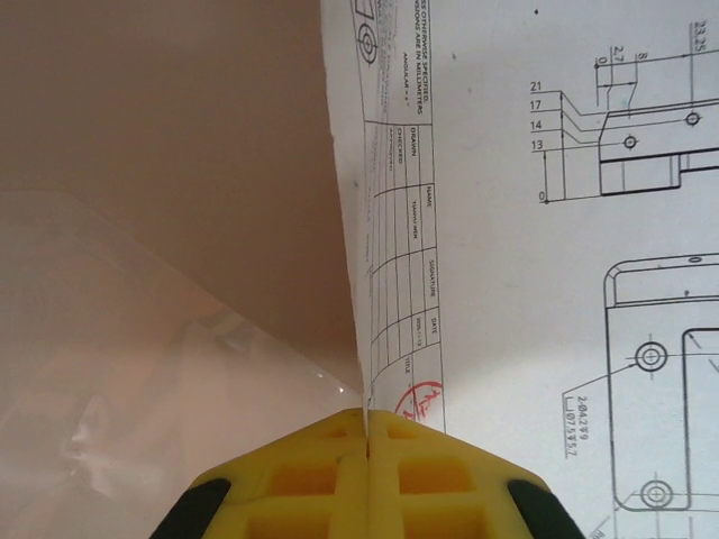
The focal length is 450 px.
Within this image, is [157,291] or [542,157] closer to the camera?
[542,157]

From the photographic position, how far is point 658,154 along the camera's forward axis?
110mm

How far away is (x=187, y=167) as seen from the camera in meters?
0.127

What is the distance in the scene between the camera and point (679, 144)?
10.9 cm

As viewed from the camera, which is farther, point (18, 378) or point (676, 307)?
point (18, 378)

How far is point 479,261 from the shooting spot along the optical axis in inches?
4.61

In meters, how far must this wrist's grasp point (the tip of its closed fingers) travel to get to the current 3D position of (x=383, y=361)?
0.030

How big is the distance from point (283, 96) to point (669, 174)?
4.00 inches

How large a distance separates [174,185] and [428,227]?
0.241ft

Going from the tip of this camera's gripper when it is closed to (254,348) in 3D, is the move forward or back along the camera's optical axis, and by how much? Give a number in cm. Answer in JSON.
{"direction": "forward", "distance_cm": 3.7}

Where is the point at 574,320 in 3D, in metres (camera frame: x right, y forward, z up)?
(0.057, 0.116, -0.013)

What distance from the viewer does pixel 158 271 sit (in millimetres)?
132

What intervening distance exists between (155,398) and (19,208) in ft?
0.234

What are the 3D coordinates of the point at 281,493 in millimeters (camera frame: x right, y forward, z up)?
(-12, 71, -36)

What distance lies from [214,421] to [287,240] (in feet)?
0.198

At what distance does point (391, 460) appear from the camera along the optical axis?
0.070m

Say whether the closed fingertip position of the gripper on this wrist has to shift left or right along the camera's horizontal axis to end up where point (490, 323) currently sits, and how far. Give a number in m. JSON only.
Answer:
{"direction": "right", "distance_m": 0.034}

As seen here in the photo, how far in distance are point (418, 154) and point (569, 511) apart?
10.7 cm

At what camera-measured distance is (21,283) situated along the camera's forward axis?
0.137 metres

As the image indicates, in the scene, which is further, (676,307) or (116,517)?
(116,517)

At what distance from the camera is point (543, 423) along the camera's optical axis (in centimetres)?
12.1

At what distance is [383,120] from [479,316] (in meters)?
0.057

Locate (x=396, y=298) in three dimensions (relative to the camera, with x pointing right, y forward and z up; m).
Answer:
(0.010, 0.120, -0.007)

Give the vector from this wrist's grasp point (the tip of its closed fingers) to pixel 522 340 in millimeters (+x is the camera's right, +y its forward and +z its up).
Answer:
(43, 24, 16)

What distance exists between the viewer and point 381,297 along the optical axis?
4.73 inches
